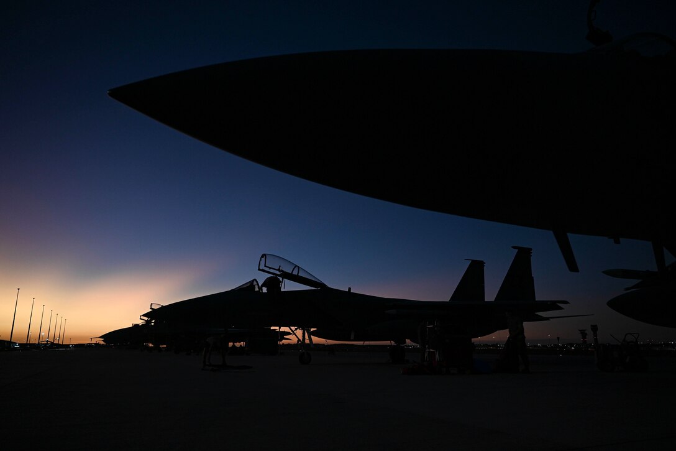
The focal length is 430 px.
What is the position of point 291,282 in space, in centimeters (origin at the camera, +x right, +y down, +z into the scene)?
(-137, 167, 1260)

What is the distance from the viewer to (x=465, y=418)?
11.8 feet

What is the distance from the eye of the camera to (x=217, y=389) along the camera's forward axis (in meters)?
5.86

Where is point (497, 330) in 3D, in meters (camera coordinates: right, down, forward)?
(5.52, 3.63, 14.79)

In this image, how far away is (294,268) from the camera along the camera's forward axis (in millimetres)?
12453

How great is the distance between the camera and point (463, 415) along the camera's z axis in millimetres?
3797

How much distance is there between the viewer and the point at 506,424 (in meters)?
3.36

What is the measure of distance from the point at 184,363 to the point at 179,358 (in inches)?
197

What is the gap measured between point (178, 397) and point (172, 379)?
8.60ft

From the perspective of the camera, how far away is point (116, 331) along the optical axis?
39.2 m

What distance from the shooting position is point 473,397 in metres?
5.14

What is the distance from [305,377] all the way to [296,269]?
467 cm

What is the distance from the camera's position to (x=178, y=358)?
18484mm

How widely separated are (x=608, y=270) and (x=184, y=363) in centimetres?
1161

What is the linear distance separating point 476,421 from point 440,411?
55cm

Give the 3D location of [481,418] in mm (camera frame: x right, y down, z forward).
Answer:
(1222, 1643, 3645)

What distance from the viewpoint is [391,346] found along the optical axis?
50.3 feet
